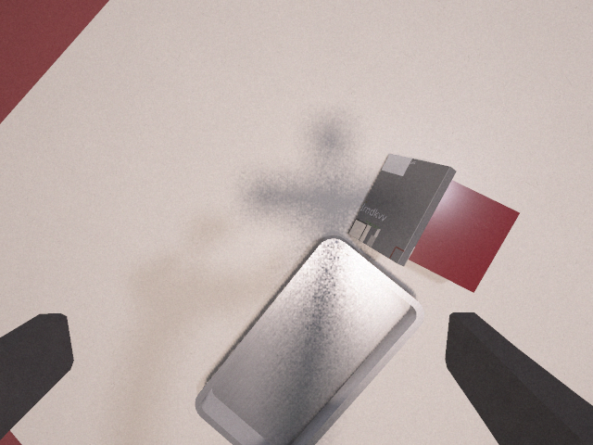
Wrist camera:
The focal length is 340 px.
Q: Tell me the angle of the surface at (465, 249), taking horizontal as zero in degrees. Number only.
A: 0
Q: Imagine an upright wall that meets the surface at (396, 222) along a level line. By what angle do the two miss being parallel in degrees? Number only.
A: 37
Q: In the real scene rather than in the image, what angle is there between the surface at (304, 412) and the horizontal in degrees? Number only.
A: 0
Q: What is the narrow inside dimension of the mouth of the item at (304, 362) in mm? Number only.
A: 118
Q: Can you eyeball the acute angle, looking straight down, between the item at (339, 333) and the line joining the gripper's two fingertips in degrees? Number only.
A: 51
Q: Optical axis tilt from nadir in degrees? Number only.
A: 7
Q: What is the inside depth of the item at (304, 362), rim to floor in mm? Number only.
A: 32
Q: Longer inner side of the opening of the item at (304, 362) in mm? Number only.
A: 242
